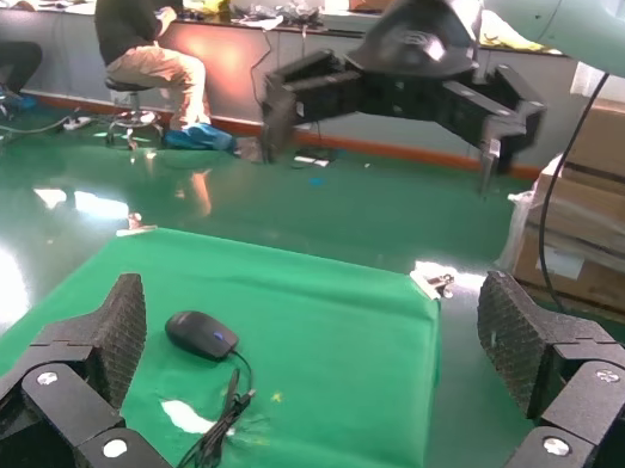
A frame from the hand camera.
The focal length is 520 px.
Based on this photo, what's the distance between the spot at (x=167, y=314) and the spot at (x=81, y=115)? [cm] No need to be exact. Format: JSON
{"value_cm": 358}
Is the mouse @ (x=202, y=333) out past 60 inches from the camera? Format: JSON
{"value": false}
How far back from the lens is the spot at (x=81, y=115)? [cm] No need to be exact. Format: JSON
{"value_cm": 384}
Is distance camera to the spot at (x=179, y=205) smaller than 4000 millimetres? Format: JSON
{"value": true}
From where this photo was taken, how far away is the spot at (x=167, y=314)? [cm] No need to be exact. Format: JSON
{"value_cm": 76}
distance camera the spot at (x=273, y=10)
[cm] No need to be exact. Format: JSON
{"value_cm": 326}
